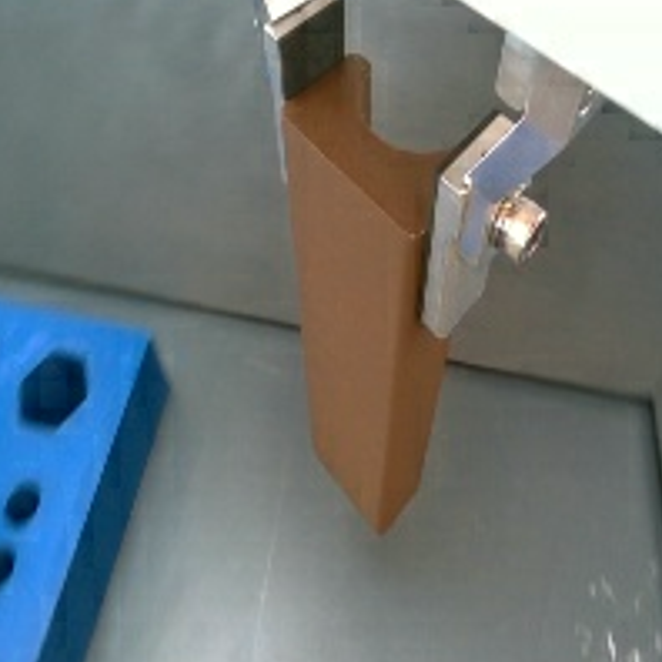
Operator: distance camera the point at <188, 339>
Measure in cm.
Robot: About 40cm.
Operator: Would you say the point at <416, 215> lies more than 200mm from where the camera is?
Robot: No
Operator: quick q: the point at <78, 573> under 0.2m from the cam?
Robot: No
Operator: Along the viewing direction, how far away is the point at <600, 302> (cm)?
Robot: Roughly 35cm.
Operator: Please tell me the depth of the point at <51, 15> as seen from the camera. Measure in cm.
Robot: It's about 38cm away.
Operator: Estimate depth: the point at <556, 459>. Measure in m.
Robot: Its depth is about 0.35m.
